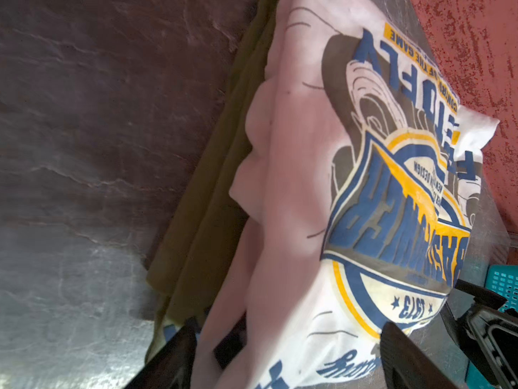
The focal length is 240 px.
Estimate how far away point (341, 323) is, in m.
0.108
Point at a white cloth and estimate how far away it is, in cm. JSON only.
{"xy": [355, 187], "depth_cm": 10.8}
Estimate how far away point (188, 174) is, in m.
0.143
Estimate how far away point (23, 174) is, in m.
0.102
